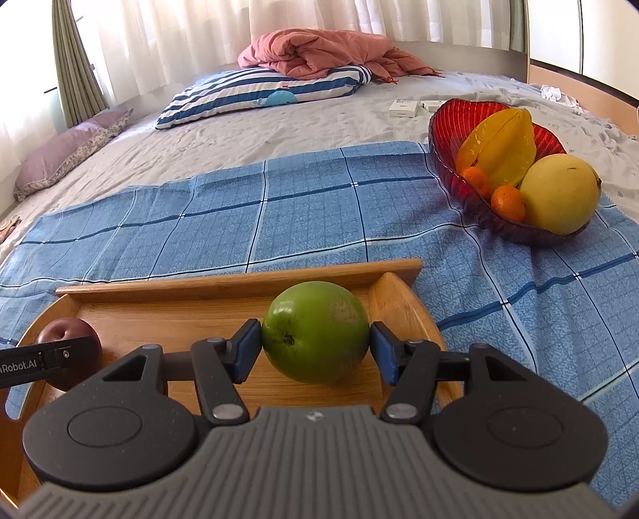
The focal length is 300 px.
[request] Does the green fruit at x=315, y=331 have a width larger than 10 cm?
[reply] no
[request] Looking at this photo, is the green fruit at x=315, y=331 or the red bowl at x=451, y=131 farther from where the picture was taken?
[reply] red bowl
